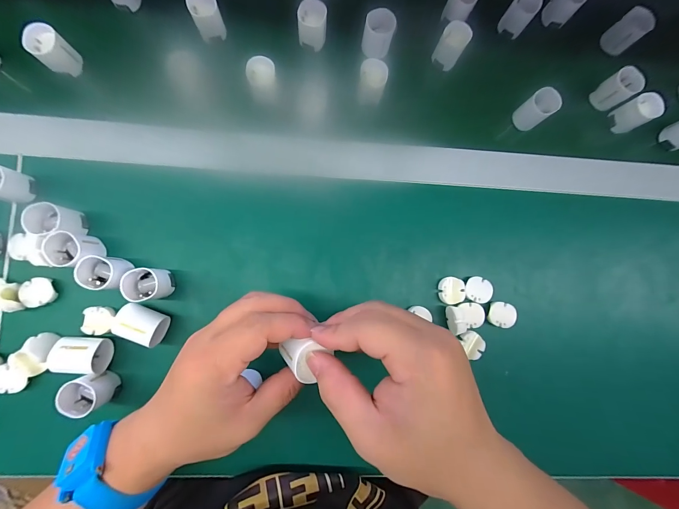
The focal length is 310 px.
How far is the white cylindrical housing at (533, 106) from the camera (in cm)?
33.1
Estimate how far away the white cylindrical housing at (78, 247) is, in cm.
28.0
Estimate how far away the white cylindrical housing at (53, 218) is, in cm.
28.2
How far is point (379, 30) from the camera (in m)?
0.309
